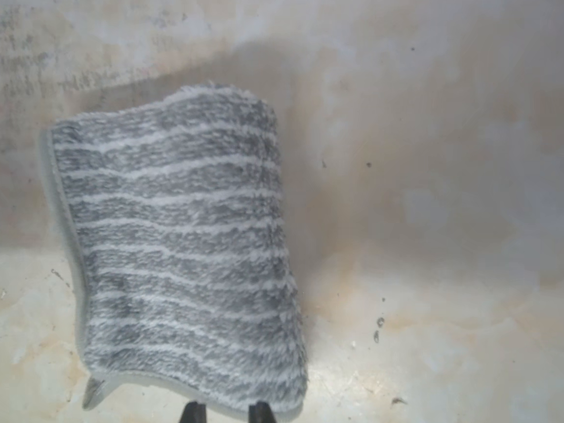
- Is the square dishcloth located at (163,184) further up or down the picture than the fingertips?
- up
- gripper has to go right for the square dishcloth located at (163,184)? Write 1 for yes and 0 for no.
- 0
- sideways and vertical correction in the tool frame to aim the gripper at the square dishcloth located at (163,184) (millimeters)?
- left: 32 mm, up: 37 mm
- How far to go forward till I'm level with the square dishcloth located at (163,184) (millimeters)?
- 64 mm
